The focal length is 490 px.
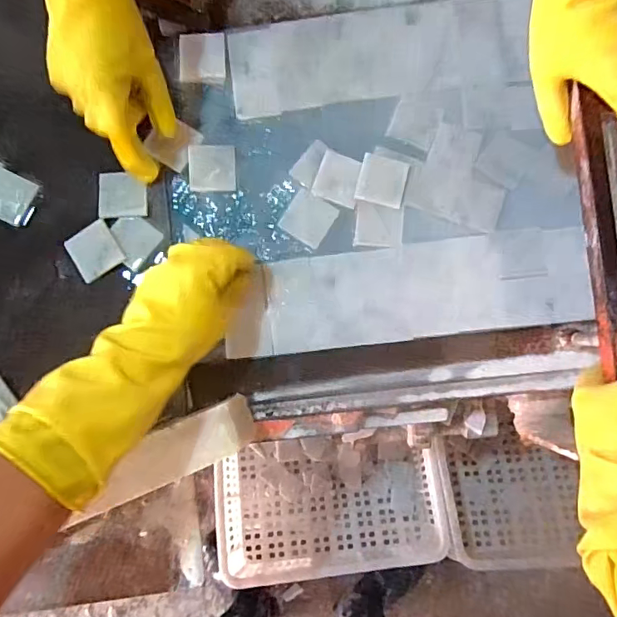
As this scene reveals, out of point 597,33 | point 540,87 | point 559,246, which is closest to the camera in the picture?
point 597,33

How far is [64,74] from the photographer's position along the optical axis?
0.422 meters

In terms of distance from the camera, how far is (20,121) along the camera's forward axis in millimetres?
501

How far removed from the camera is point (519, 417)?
22.74 inches

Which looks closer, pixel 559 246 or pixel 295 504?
pixel 559 246

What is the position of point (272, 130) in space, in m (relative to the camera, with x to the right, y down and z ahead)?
(-0.039, -0.189, 0.522)

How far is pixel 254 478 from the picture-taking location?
3.514 ft

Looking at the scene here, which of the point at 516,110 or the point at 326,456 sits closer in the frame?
the point at 516,110

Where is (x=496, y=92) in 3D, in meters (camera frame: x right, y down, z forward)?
(0.196, -0.225, 0.509)

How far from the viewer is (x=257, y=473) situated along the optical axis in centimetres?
107.4

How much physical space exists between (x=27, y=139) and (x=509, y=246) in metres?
0.508

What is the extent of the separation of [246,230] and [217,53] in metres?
0.189

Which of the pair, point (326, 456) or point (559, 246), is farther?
point (326, 456)

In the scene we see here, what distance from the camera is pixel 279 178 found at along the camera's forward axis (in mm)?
520

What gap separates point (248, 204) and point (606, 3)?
1.127 ft

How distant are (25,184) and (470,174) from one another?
460 millimetres

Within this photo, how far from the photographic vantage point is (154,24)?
1.695 ft

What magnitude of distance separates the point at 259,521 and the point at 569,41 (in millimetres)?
986

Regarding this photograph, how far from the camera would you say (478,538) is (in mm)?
1025

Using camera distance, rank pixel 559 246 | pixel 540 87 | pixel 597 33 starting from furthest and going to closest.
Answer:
pixel 559 246
pixel 540 87
pixel 597 33

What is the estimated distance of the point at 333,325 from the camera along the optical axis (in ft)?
1.680

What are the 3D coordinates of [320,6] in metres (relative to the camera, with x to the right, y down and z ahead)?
(0.013, -0.321, 0.519)

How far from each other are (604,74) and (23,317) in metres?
0.567
